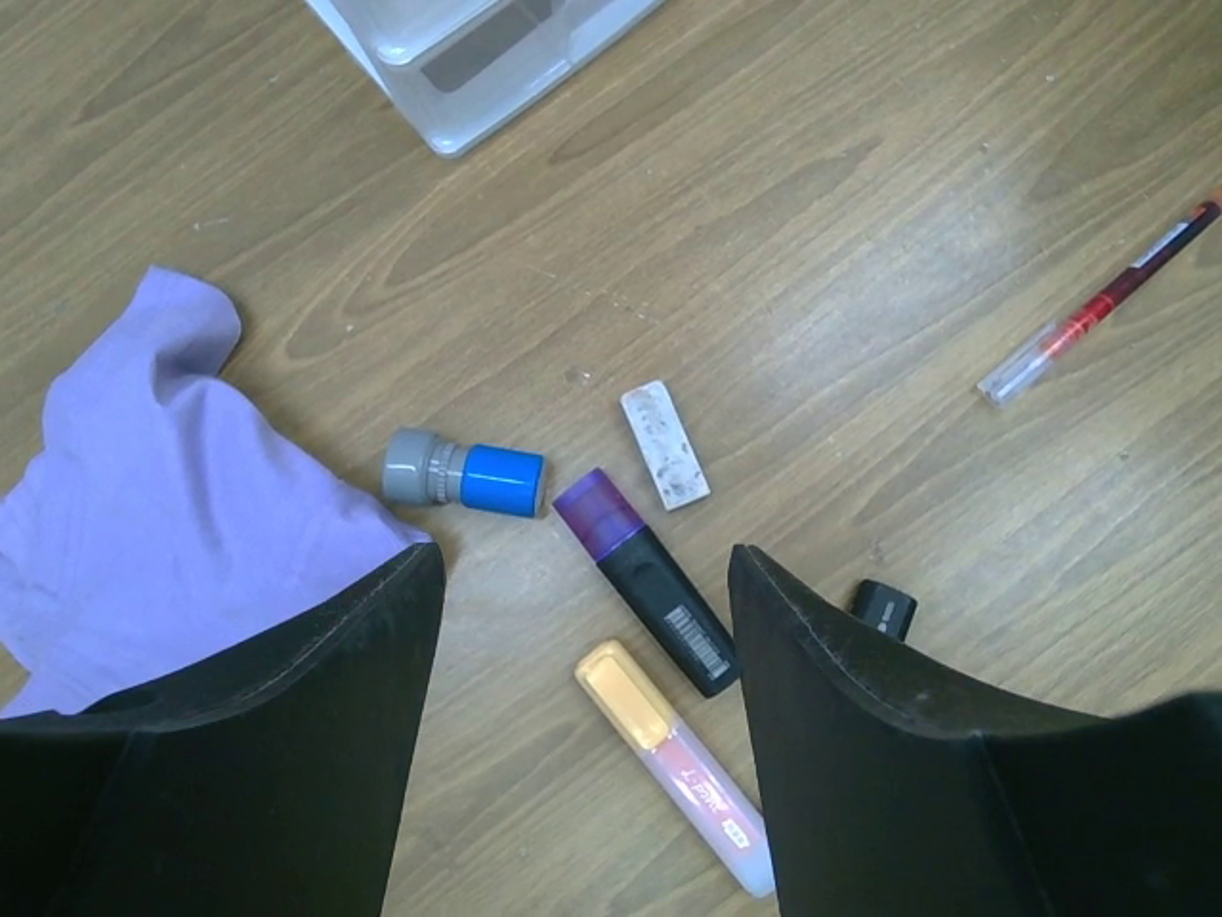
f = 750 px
The true width of the blue-capped stub is 3.4 cm.
In the real world, the longest dimension of the purple-capped black marker is about 10.4 cm.
The camera sees the purple-capped black marker at a depth of 31.1 cm.
The width across the purple-capped black marker works out to 2.5 cm.
The purple cloth is at a depth of 30.1 cm.
